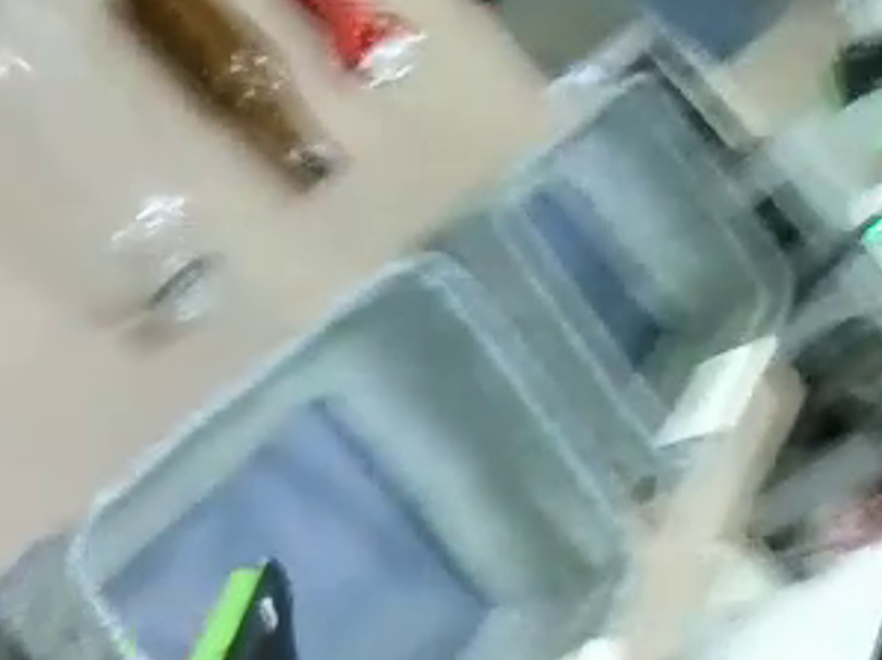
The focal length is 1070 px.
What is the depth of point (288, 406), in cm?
57.2
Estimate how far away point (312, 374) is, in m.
0.580
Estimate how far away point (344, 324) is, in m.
0.575
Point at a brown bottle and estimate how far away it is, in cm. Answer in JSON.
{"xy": [229, 66], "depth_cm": 67.7}
